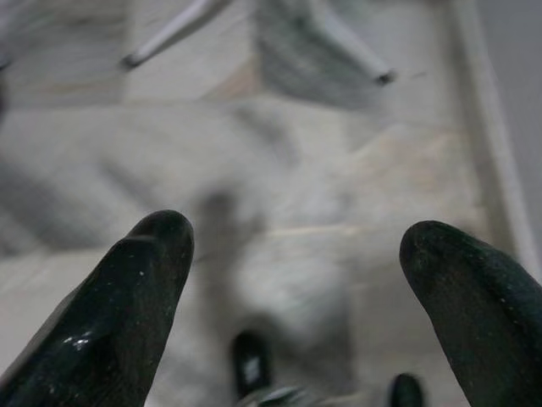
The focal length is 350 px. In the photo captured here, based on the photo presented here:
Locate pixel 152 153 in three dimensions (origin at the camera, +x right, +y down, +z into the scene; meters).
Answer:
(-0.295, -0.109, 0.818)

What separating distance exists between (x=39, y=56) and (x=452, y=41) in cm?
105.7

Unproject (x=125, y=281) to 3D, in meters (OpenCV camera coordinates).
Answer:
(-0.028, 0.015, 0.063)

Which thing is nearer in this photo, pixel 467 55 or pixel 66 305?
pixel 66 305

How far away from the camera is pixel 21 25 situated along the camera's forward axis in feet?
2.835

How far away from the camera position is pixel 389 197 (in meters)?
0.799

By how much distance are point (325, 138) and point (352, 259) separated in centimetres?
29.4

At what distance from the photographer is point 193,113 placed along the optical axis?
835 millimetres

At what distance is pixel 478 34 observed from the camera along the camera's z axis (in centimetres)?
79.8

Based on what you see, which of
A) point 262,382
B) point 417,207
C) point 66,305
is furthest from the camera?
point 417,207

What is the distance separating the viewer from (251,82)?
0.855 metres

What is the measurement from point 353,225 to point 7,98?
0.896m

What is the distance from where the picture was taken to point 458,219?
0.807 meters

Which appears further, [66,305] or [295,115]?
[295,115]

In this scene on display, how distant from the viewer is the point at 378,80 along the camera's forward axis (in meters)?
0.857

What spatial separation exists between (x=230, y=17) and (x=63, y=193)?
61.5cm

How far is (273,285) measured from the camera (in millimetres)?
708

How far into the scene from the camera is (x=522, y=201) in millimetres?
720

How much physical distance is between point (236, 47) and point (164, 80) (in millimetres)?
202

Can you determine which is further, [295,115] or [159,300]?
[295,115]

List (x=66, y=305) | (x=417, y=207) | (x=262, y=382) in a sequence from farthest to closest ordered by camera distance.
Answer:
(x=417, y=207), (x=262, y=382), (x=66, y=305)

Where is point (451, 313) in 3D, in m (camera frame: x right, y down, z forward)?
(0.040, 0.026, 0.077)

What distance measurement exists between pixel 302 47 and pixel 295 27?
66 millimetres
